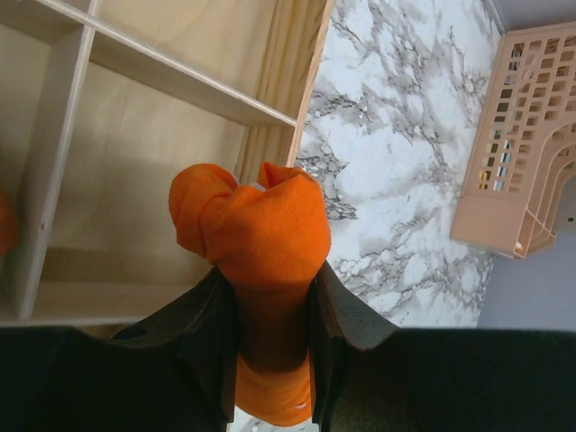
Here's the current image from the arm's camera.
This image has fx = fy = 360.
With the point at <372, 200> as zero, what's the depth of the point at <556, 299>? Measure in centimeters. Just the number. 32.6
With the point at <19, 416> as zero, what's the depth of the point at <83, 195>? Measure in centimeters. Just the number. 14.3
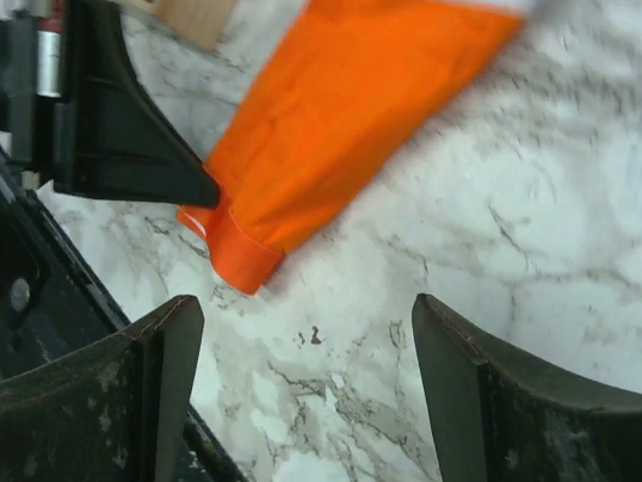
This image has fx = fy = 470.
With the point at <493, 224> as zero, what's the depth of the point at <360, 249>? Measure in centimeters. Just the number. 3.5
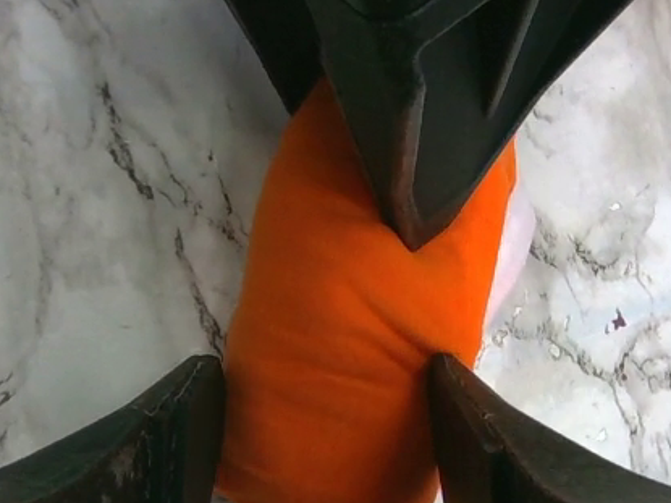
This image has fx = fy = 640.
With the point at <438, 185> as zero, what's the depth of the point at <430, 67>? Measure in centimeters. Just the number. -2.5
